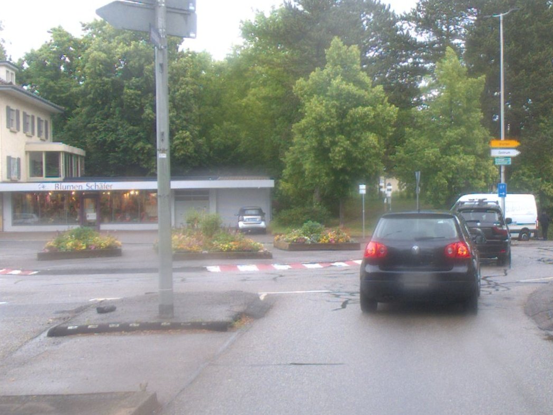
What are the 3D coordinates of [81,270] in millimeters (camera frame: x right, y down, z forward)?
(-5037, 1568, 22995)

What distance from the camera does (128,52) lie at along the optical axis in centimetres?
7002

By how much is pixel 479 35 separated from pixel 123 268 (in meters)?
49.7

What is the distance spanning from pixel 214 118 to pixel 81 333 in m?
64.4

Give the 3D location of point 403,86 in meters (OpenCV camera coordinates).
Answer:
(10.24, -9.32, 68.36)

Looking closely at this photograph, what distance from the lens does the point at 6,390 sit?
769 centimetres

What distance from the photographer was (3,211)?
189ft

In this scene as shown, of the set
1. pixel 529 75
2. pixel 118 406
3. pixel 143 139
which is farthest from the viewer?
pixel 143 139

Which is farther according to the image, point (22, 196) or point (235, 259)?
point (22, 196)

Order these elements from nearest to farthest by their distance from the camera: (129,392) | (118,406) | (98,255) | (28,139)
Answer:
1. (118,406)
2. (129,392)
3. (98,255)
4. (28,139)

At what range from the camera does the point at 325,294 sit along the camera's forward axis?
49.5ft

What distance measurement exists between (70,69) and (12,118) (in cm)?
1671

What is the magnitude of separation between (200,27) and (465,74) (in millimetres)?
49151

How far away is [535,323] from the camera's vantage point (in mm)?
10897

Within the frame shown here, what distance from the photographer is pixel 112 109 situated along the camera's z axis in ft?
234

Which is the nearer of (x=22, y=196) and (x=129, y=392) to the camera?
(x=129, y=392)

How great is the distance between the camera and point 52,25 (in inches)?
3039

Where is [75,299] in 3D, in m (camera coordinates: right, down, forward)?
(-3.49, 1.54, 15.46)

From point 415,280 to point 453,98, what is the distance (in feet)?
136

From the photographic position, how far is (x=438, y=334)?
33.6 ft

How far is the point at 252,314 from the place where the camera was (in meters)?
12.0

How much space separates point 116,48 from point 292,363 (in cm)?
6631
